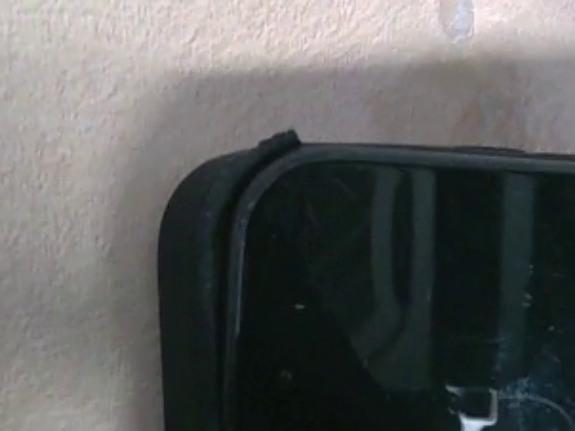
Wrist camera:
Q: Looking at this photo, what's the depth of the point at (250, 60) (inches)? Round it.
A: around 4 in
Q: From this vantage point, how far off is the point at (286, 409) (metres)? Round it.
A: around 0.09 m
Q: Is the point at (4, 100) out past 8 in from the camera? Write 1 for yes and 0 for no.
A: 0
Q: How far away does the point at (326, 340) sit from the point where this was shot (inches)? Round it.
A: around 4 in
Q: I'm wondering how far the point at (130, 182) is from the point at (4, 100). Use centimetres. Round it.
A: around 2 cm
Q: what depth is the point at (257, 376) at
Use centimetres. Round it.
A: around 9 cm
